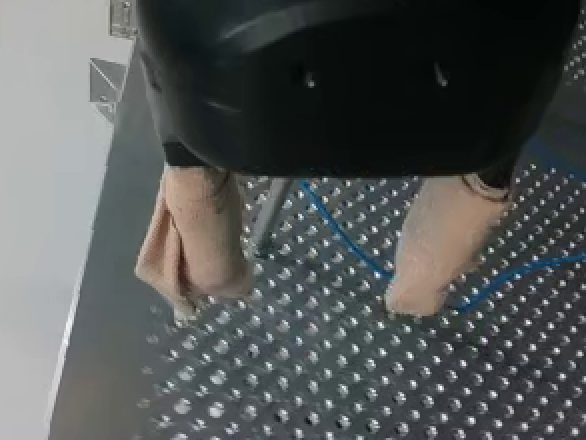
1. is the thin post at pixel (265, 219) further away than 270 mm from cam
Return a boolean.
true
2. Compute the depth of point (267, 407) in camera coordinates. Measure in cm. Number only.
37.6
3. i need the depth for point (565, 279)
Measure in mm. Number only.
497
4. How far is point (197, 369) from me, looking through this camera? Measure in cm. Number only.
37.7
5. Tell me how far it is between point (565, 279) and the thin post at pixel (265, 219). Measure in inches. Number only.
10.4
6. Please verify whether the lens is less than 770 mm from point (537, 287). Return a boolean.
true
